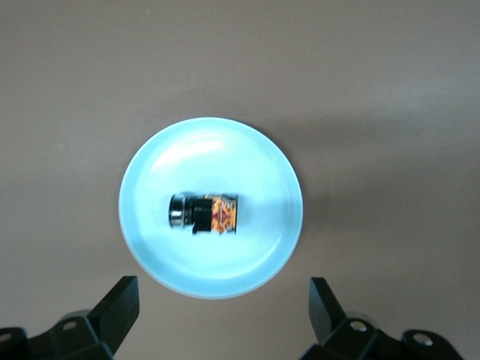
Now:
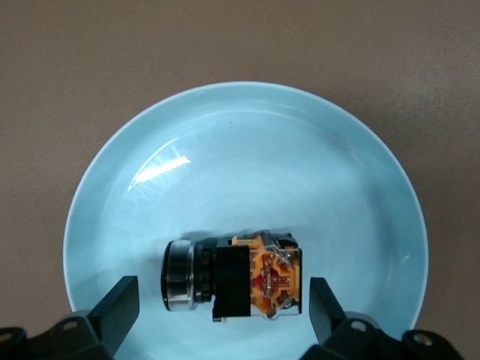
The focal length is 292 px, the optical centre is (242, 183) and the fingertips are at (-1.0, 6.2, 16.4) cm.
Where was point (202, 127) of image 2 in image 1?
[192, 139]
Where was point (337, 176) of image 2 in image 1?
[263, 168]
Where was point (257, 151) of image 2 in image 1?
[222, 153]
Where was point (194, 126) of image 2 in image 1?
[188, 138]
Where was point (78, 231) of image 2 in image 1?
[127, 188]
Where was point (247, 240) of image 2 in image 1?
[213, 196]
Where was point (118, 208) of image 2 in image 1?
[147, 176]
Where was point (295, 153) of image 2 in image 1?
[242, 154]
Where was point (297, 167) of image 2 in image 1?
[243, 162]
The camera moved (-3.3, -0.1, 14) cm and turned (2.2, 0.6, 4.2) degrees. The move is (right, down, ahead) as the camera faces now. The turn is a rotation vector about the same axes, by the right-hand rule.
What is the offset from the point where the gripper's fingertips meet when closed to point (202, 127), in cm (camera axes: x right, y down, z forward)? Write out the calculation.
In image 1: (192, 139)
Lens distortion: small
With the camera's turn undone = (192, 139) rotated by (-2.2, -0.6, -4.2) degrees = (186, 154)
Shift in y = 154 - 127 = 27 px
Pixels from centre = 154 - 183 = -29 px
Depth = (focal length × move down - pixels from centre × move ahead) / shift = (292 × (-0.1) - (-29) × 14) / 27 = (-29.2 - (-406)) / 27 = 376.8 / 27 = 14.0 cm
Right of the camera = (x - centre x) × depth / focal length = (202 - 242) × 14.0 / 292 = -1.9 cm
Down from the camera = (y - centre y) × depth / focal length = (127 - 183) × 14.0 / 292 = -2.7 cm
From the fingertips = (right, down, depth) - fingertips = (-1.9, -2.7, 14.0) - (-1.0, 6.2, 16.4) = (-0.9, -8.9, -2.4) cm
Is that point where the fingertips would close? no
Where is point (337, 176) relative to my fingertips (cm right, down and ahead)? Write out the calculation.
In image 1: (263, 168)
Lens distortion: small
With the camera's turn undone = (263, 168) rotated by (-2.2, -0.6, -4.2) degrees = (259, 178)
Shift in x = 259 - 337 = -78 px
Pixels from centre = 259 - 242 = 17 px
Depth = (focal length × move right - pixels from centre × move ahead) / shift = (292 × (-3.3) - 17 × 14) / (-78) = (-963.6 - 238) / (-78) = -1201.6 / (-78) = 15.4 cm
Right of the camera = (x - centre x) × depth / focal length = (337 - 242) × 15.4 / 292 = 5.0 cm
Down from the camera = (y - centre y) × depth / focal length = (176 - 183) × 15.4 / 292 = -0.4 cm
From the fingertips = (right, down, depth) - fingertips = (5.0, -0.4, 15.4) - (-1.0, 6.2, 16.4) = (6.0, -6.6, -1.0) cm
Is that point where the fingertips would close? no
